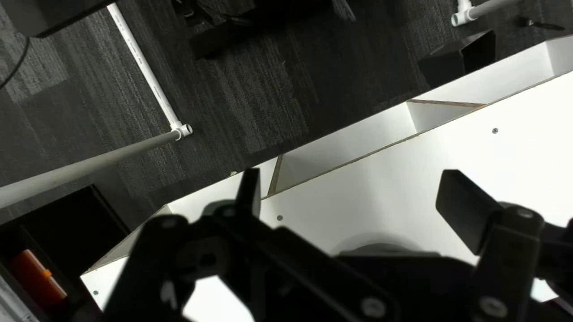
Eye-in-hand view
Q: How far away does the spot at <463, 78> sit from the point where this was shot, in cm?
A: 72.2
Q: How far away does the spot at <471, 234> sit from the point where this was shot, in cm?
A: 13.3
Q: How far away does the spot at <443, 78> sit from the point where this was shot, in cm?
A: 110.4
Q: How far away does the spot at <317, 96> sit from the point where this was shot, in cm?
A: 130.1
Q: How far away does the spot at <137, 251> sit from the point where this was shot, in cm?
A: 9.3
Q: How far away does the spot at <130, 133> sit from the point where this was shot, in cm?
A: 136.8
